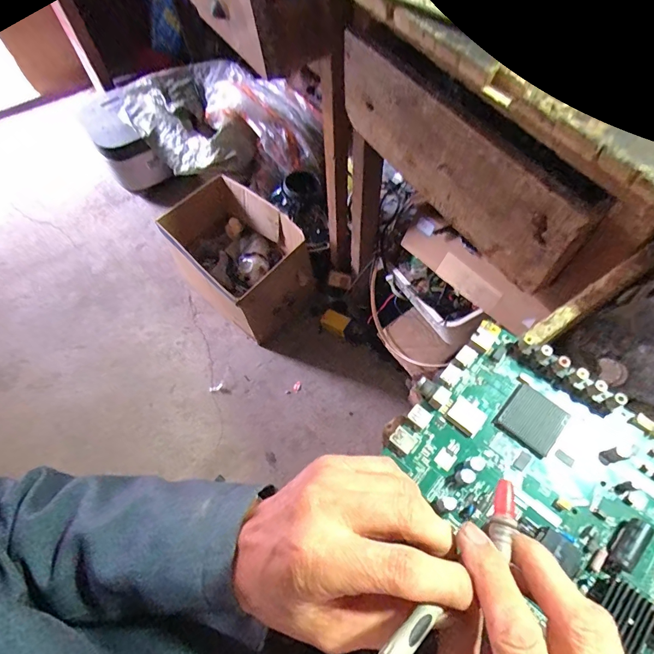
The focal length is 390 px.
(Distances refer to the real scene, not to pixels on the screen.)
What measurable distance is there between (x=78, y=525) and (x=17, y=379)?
108.4 cm

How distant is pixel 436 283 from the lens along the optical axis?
2.793 ft

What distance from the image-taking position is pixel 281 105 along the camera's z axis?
1.270 m

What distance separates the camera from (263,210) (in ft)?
3.620

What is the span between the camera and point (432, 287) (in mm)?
850

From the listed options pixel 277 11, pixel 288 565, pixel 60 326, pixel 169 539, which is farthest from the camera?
pixel 60 326

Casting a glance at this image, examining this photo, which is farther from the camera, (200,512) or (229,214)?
(229,214)

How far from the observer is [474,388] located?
0.302 meters

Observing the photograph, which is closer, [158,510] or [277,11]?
[158,510]

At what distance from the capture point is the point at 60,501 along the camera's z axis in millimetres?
282

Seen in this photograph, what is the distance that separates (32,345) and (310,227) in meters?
0.905

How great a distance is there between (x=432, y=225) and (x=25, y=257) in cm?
121.2

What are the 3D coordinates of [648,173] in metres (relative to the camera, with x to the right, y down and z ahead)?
(0.224, -0.107, 0.273)

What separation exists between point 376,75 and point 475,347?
0.401 metres

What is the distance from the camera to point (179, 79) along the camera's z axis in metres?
1.379

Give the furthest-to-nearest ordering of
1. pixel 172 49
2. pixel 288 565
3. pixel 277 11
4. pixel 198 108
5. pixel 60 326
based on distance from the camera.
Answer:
1. pixel 172 49
2. pixel 198 108
3. pixel 60 326
4. pixel 277 11
5. pixel 288 565

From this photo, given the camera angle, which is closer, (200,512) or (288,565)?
(288,565)

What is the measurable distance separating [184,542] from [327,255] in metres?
1.010

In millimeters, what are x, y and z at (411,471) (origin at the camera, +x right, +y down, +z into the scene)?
(60, 102, 275)

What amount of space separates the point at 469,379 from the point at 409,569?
0.165 m

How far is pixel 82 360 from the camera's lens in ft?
3.643

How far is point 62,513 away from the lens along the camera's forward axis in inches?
10.83

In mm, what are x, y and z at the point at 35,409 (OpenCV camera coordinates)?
(-793, 224, 1068)
